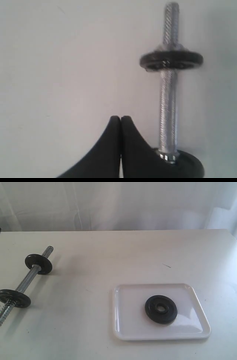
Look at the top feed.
Can you tell me which is farther away, the point at (132, 108) or the dumbbell bar at (168, 107)?

The point at (132, 108).

Say the depth of the point at (115, 21). I need it in cm.

37.5 cm.

Tell me whether the point at (166, 103) is closer to the camera than the point at (208, 24).

Yes.

farther from camera: the point at (99, 149) than the point at (37, 52)?

No.

Let me know the depth of the point at (128, 58). I need it in cm.

35.1 cm.

